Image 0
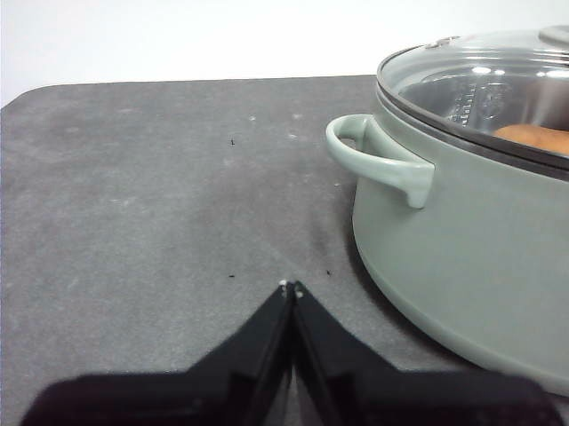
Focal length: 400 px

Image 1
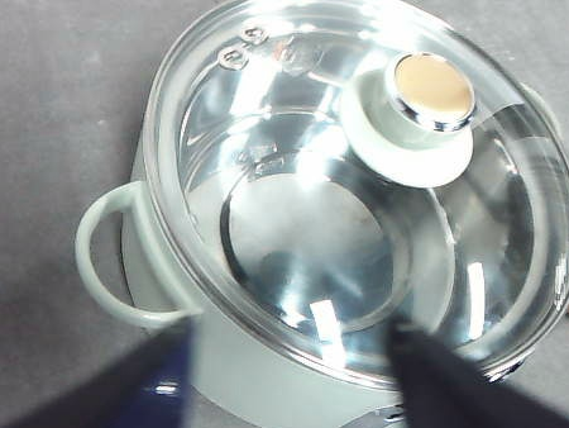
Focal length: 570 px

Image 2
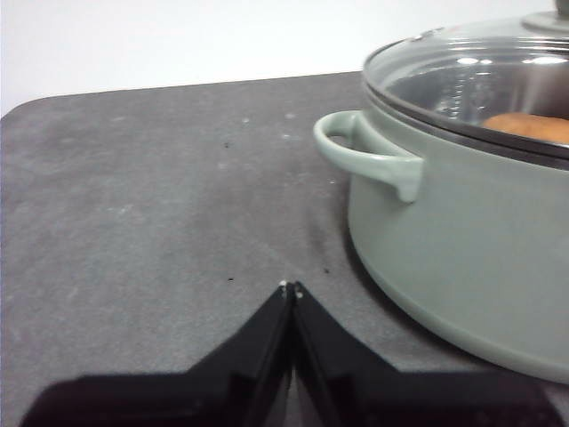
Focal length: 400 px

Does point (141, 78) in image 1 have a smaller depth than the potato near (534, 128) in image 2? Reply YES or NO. NO
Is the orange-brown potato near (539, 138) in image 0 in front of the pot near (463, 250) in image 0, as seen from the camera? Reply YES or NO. NO
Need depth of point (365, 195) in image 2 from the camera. around 0.247 m
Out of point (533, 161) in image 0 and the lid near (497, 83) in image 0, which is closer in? point (533, 161) in image 0
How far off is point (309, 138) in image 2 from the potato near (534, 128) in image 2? around 0.295 m
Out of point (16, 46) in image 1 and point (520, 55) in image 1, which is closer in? point (16, 46) in image 1
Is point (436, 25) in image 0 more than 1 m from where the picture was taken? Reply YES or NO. NO
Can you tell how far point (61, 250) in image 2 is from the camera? around 0.344 m
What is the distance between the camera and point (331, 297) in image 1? around 0.380 m
